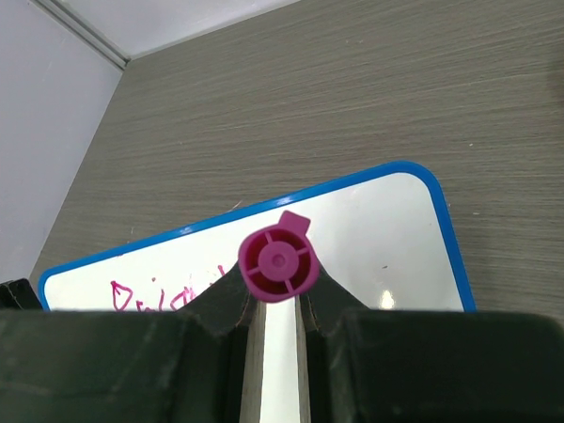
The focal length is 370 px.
Is the camera more than 10 cm away from pixel (x=232, y=397)? Answer yes or no.
Answer:
No
Distance, pixel (x=547, y=227) to pixel (x=49, y=69) (centimetres)? Round it.
Answer:
82
How much deeper does pixel (x=63, y=37) sit in the image than pixel (x=205, y=124) (centimetres)? Round it.
Answer:
19
What's the distance to pixel (x=345, y=219) from the camera position (centimetres)? Round it.
Answer:
20
Tell me by how much pixel (x=49, y=69) is farther from the camera than pixel (x=391, y=214). (in centimetres) Round it.
Answer:
51
distance camera pixel (x=547, y=227)
(in centimetres) Round it.
Answer:
25
